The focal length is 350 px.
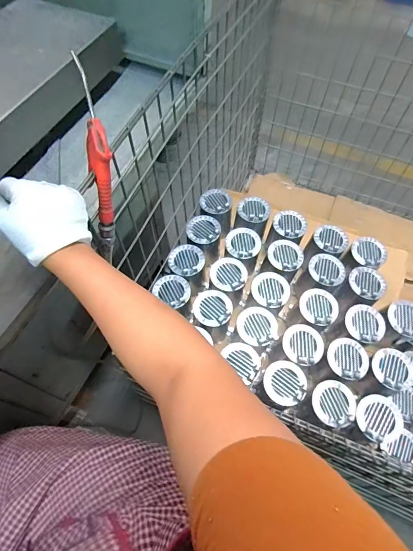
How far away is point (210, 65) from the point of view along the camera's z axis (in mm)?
718

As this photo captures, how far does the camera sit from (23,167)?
26.45 inches

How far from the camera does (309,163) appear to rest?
1374 mm

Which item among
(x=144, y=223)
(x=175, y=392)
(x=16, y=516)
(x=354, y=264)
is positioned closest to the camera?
(x=175, y=392)

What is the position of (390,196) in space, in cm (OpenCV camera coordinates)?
(71.4, -30.7, 134.7)

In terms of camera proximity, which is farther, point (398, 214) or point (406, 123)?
point (398, 214)

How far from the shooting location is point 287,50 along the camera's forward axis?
3.444 feet

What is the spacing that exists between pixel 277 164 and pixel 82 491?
51.80 inches

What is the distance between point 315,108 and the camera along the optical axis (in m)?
1.169

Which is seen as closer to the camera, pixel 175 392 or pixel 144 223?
pixel 175 392

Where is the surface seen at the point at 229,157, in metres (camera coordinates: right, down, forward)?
(0.072, -0.366, 1.083)

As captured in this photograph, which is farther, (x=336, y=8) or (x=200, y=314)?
(x=336, y=8)

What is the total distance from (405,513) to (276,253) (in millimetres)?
743

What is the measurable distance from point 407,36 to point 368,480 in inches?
44.52

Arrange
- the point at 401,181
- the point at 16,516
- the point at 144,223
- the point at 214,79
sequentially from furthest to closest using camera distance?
the point at 401,181 > the point at 214,79 > the point at 144,223 > the point at 16,516

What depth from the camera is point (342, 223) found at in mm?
1353

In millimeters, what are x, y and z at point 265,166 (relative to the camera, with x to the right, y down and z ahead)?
(249, -460, 1475)

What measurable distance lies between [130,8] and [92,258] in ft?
2.139

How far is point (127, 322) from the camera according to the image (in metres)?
0.363

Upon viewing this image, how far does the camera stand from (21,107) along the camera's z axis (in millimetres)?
607

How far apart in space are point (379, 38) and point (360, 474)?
1131mm

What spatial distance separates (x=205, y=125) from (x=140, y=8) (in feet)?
0.869

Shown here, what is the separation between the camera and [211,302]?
31.04 inches
